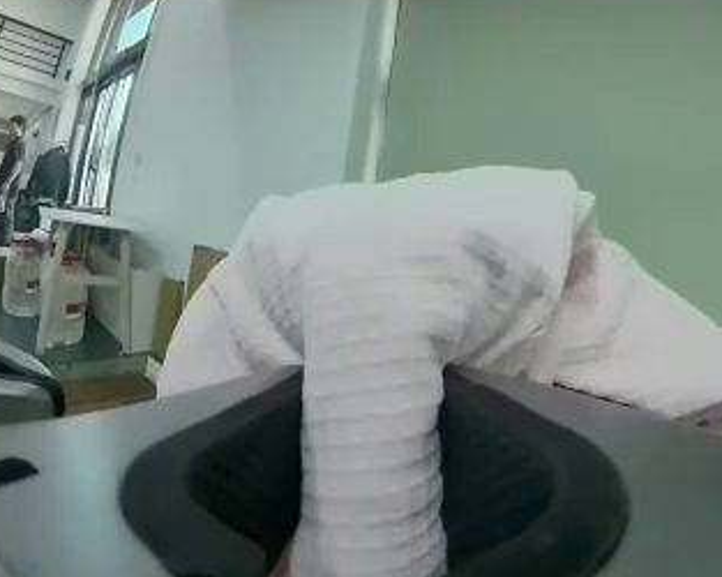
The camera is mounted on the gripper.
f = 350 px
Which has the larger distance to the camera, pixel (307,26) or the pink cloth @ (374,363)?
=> Pixel (307,26)
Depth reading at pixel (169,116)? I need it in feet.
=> Around 6.6 ft
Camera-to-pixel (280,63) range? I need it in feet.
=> Around 4.7 ft
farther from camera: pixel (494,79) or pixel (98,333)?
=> Pixel (98,333)
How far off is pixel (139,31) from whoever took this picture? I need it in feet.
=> Around 10.2 ft
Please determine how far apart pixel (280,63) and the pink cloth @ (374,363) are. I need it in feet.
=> Around 5.8 ft
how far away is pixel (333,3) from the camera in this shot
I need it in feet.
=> Around 4.0 ft
